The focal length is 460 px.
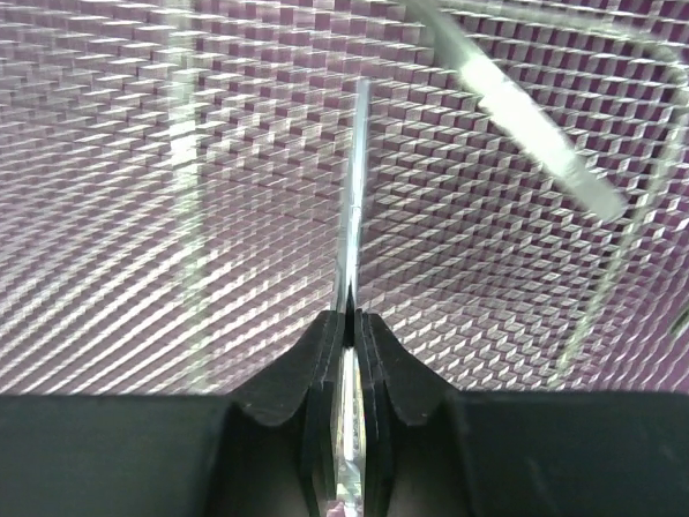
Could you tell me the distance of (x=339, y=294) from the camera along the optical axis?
0.16 m

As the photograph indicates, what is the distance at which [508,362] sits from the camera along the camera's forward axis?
180 millimetres

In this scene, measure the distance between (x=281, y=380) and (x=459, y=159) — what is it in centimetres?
9.2

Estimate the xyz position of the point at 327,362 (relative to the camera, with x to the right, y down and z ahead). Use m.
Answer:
(-0.004, 0.022, 0.095)

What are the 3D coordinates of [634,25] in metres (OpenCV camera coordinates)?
(0.077, -0.062, 0.118)

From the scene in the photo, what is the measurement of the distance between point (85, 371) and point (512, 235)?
0.20 meters

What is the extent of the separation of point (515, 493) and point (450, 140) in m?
0.12

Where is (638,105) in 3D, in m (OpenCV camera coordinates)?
(0.084, -0.044, 0.127)

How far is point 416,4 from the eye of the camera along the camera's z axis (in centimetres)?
12.2

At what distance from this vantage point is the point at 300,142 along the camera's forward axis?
14.6 cm

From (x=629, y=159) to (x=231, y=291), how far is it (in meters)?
0.14

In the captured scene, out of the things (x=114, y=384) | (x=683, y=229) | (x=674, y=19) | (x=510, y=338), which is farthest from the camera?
(x=114, y=384)

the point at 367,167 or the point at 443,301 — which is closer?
the point at 367,167

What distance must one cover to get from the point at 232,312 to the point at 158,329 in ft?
0.12

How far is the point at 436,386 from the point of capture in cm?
8.3

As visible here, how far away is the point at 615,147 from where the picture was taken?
0.13 meters

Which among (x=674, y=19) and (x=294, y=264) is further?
(x=294, y=264)

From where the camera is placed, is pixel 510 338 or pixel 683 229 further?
pixel 510 338

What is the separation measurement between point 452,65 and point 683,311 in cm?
12.0

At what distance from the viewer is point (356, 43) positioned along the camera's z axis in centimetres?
12.9

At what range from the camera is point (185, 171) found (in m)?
0.16

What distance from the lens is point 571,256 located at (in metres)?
0.15

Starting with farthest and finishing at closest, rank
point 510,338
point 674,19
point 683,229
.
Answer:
1. point 510,338
2. point 683,229
3. point 674,19
